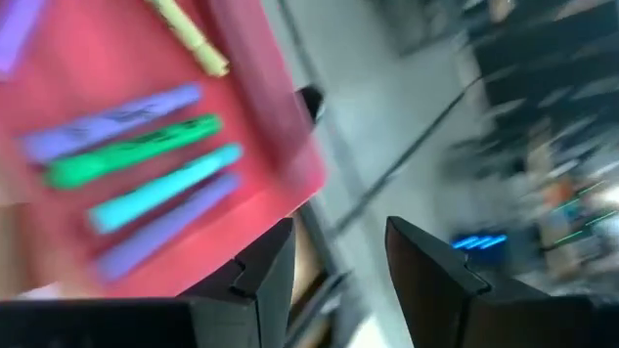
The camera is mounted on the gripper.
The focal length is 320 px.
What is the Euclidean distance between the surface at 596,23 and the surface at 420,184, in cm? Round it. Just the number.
195
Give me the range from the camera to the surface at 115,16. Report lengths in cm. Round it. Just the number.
22
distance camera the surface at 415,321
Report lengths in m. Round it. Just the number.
0.08
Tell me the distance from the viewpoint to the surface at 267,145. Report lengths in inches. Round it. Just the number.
12
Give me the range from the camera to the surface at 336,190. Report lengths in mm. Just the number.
1732
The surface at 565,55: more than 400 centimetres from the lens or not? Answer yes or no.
no
